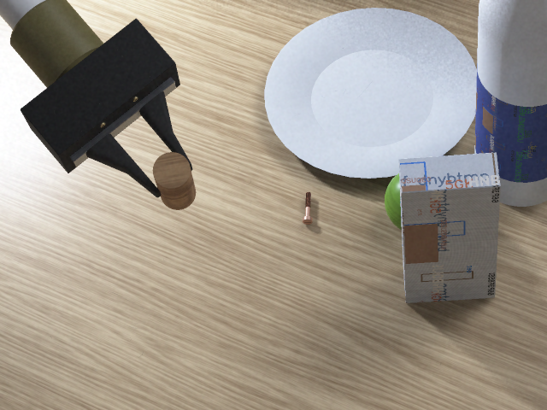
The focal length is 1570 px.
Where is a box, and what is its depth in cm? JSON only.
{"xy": [449, 226], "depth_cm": 132.6}
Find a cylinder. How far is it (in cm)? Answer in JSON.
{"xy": [174, 180], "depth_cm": 124.5}
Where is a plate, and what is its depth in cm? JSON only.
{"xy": [371, 91], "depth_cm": 156.5}
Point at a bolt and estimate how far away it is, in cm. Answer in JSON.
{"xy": [307, 217], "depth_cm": 148.2}
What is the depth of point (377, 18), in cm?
160.4
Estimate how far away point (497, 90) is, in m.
1.35
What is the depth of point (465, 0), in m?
1.62
